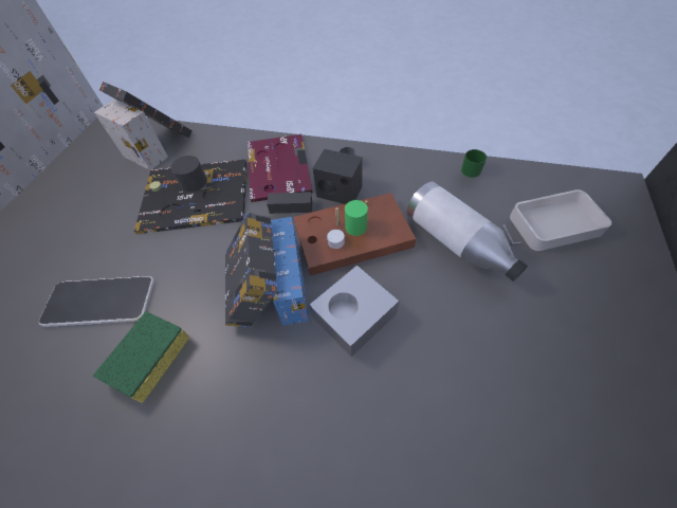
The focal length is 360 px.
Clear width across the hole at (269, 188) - 2 centimetres
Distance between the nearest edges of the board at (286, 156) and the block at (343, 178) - 1 centimetre
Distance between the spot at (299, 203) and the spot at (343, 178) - 9 centimetres
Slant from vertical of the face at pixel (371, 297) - 90°
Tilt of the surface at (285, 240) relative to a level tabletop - 0°
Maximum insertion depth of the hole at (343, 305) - 2 centimetres
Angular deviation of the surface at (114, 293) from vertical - 90°
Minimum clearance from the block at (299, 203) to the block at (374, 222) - 2 centimetres
